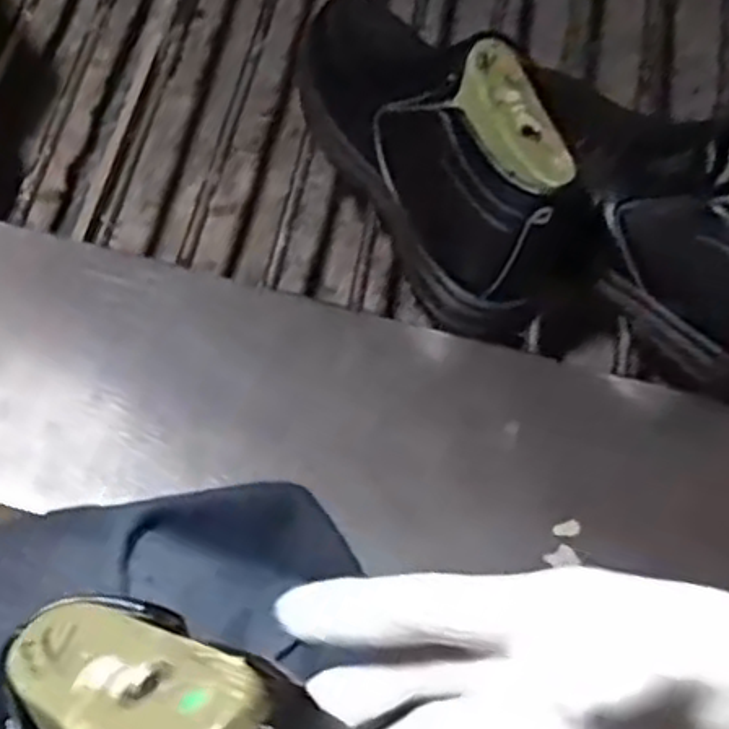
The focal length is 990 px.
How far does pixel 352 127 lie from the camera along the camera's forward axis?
77.8cm

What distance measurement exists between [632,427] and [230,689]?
0.545 metres

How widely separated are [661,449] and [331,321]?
23.9 centimetres

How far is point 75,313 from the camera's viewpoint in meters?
0.680

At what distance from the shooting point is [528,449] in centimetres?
69.1

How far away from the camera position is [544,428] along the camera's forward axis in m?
0.696

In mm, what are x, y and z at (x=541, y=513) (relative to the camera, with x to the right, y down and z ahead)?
(113, 100, 674)

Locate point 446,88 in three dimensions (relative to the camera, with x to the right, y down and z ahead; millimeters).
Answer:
(47, -173, 697)

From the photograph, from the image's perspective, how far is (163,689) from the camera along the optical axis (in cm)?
22.7

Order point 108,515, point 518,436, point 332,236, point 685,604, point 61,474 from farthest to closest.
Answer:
point 332,236 > point 518,436 > point 61,474 > point 108,515 > point 685,604

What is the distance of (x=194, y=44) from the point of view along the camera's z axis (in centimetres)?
104.6

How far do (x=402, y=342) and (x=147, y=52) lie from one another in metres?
0.447

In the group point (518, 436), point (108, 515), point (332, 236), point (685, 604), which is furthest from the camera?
point (332, 236)

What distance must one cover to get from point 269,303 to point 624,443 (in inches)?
10.10

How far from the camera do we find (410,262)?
748 mm

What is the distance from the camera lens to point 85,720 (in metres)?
0.235

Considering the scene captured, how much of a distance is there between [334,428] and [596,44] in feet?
1.866

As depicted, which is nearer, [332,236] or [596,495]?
[596,495]

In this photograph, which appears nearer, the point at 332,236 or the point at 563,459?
the point at 563,459

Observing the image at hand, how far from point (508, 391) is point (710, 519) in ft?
0.528

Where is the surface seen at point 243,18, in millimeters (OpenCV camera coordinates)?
(-134, -357, 1103)

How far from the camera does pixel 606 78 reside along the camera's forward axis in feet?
3.597

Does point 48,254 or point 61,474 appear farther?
point 48,254
